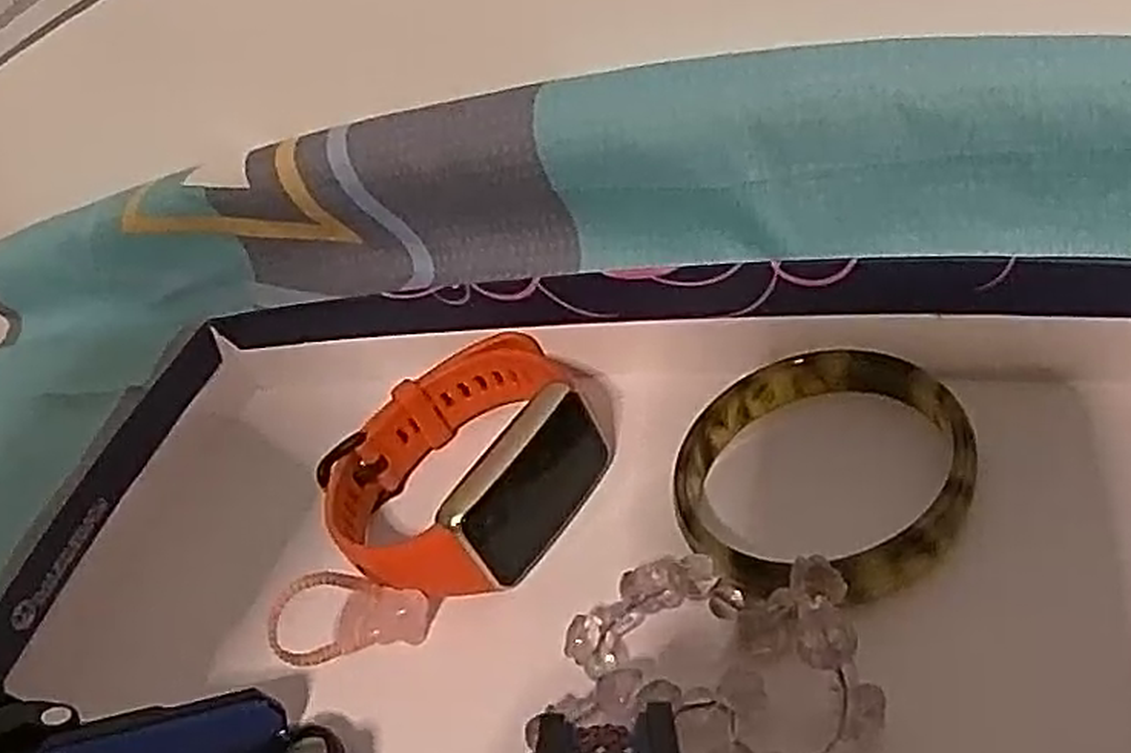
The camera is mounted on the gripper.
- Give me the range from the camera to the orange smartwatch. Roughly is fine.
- 19 cm
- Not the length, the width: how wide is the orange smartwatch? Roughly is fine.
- 6 cm
